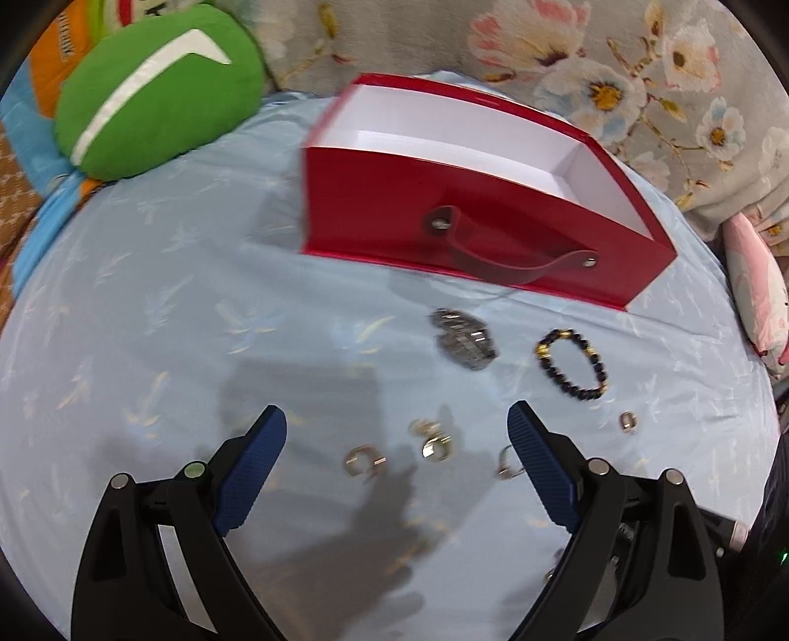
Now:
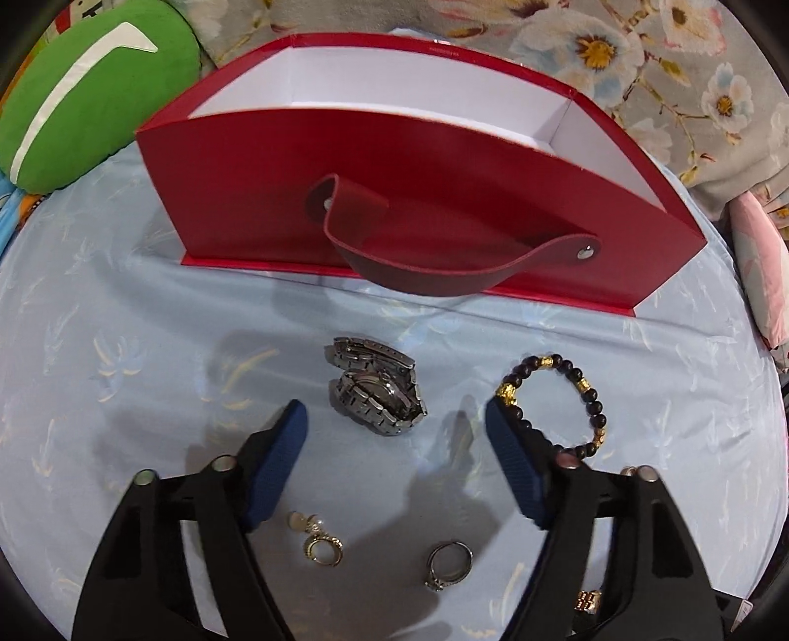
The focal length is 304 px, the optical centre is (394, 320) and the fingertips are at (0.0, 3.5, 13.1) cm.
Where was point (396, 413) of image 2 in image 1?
[481, 352]
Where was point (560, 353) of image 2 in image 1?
[573, 329]
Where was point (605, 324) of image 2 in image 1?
[605, 315]
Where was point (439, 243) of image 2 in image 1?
[499, 253]
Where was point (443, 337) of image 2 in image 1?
[500, 313]
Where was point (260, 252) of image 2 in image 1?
[371, 249]
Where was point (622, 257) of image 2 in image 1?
[616, 268]
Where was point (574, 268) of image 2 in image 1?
[581, 273]
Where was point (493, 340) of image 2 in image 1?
[531, 318]
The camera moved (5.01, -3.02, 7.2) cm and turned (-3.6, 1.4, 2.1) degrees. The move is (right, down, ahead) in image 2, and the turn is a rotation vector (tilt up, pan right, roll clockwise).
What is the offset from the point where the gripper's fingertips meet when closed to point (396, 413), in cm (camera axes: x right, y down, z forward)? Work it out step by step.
Same point in image 1: (481, 352)
Lens distortion: small
Without the rotation = (481, 352) rotated by (3.6, -1.4, -2.1) degrees = (473, 330)
Disparity in y = 330 − 413 = -83 px
Pixels from centre = 330 − 320 = 10 px
Depth = (focal length × move down − pixels from centre × move ahead) / disparity = (304 × (-3.02) − 10 × 7.2) / (-83) = (-918.08 − 72) / (-83) = -990.08 / (-83) = 11.9 cm
Right of the camera ≈ 0.1 cm
Down from the camera ≈ 3.8 cm
From the fingertips = (right, down, depth) − fingertips = (0.1, 3.8, 11.9) − (0.0, 3.5, 13.1) = (0.1, 0.3, -1.2) cm
Between the fingers? yes
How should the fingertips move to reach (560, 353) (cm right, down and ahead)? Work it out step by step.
Same point in image 1: (573, 329)
Lens distortion: too large to triangulate
Depth by eye ≈ 15.5 cm
Right of the camera ≈ 9.5 cm
Down from the camera ≈ 1.9 cm
From the fingertips = (right, down, depth) − fingertips = (9.5, 1.9, 15.5) − (0.0, 3.5, 13.1) = (9.5, -1.6, 2.4) cm
Between the fingers? no
